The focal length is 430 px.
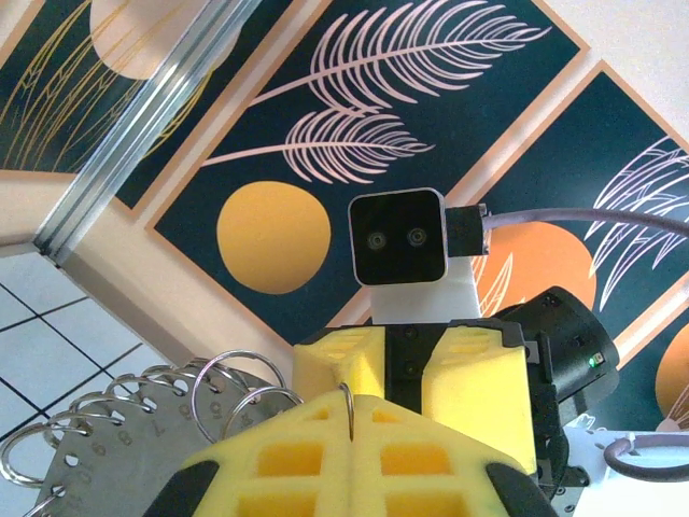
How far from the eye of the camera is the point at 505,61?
23.63 inches

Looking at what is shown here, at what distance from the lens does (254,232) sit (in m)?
0.664

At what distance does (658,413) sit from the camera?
0.678 m

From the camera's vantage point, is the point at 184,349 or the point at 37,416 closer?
the point at 37,416

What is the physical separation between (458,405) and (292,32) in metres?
0.629

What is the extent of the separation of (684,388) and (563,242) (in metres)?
0.310

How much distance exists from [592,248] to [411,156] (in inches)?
12.06

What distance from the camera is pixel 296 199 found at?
0.652 meters

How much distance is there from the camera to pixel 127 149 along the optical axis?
62.7cm

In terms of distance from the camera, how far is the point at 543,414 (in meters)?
0.169

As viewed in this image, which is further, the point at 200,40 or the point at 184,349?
the point at 184,349

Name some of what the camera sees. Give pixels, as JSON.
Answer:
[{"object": "numbered metal plate", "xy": [118, 469]}, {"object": "keyring", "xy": [194, 402]}]

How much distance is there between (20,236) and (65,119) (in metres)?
0.212

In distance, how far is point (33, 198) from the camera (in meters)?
0.576

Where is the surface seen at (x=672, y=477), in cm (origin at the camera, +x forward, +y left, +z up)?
(27.2, -21.3, -14.0)

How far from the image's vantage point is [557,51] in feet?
1.948

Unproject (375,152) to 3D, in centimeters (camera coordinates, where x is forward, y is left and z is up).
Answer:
(63.3, -4.9, 16.1)

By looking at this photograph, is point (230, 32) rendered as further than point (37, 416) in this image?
Yes
